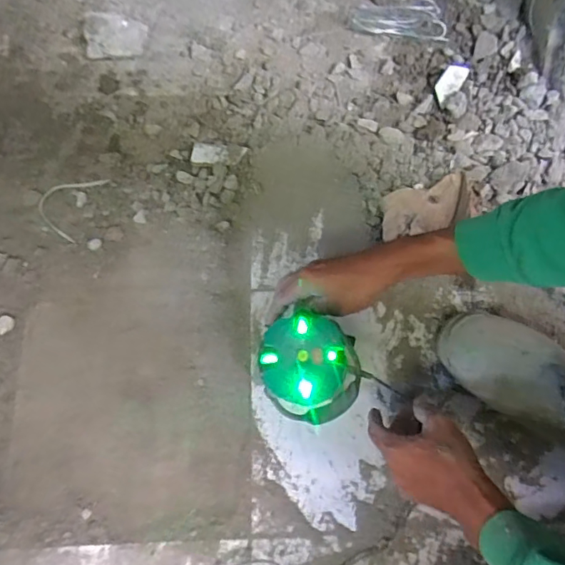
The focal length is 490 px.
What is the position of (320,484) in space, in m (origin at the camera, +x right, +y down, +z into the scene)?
(0.049, 0.249, 0.616)

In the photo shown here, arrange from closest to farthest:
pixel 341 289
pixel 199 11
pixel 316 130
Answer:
pixel 341 289 → pixel 316 130 → pixel 199 11

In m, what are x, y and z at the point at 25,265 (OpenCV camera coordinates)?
(-0.352, -0.025, 0.708)

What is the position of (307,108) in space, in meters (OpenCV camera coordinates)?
(0.038, -0.256, 0.710)

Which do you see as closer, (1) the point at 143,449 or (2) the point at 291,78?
(1) the point at 143,449

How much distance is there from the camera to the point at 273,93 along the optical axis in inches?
28.61

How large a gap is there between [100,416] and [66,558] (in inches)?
6.36

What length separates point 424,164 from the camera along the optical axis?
68.8 cm

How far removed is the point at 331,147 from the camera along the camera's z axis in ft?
2.231

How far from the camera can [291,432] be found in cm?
63.2

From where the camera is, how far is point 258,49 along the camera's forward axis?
76.3cm

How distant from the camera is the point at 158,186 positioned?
71.8 centimetres

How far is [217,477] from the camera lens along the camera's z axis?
0.628m

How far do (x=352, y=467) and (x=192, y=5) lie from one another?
756 millimetres

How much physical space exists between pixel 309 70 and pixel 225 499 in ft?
2.034

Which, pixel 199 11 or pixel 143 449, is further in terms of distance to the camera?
pixel 199 11

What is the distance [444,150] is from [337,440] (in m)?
0.430

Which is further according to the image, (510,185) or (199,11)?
(199,11)

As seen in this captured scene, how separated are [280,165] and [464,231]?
0.321 metres

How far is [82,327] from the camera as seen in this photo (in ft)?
2.242

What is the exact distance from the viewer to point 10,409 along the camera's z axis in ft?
2.177

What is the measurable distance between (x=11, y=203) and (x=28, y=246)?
0.076m

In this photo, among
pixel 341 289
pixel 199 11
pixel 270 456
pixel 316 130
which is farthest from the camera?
pixel 199 11
